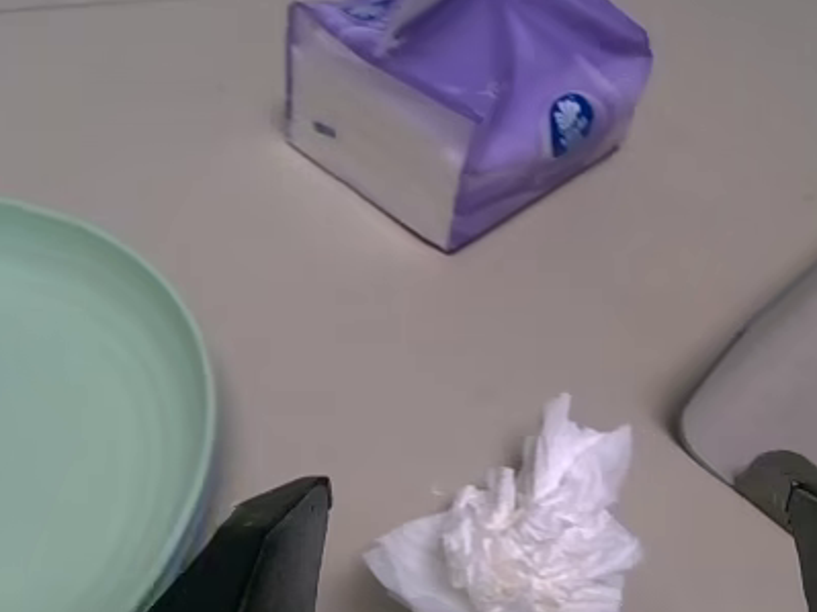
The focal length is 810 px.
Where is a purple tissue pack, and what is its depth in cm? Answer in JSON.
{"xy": [465, 82], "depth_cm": 26.7}
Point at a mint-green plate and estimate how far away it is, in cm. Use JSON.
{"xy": [19, 379], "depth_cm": 22.1}
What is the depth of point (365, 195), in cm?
30.9
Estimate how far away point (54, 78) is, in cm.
33.2
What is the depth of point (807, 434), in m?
0.27
